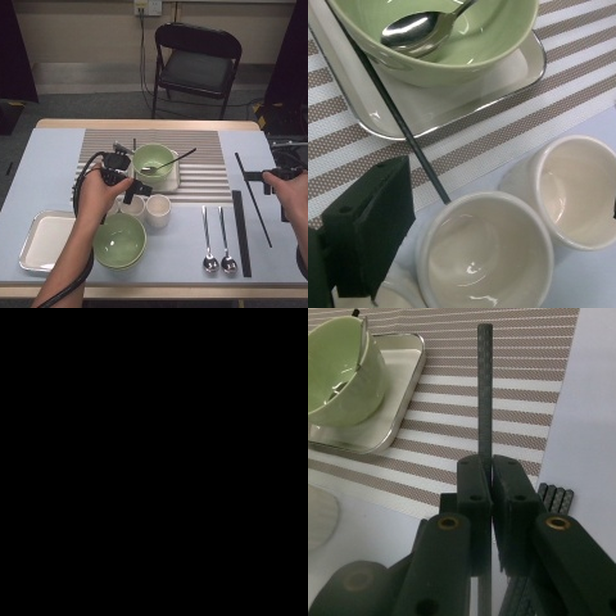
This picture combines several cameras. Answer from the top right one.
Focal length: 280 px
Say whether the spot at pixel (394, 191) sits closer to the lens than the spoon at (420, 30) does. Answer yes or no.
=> yes
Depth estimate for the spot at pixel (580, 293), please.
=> 7.8 inches
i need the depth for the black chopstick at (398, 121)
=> 6.9 inches
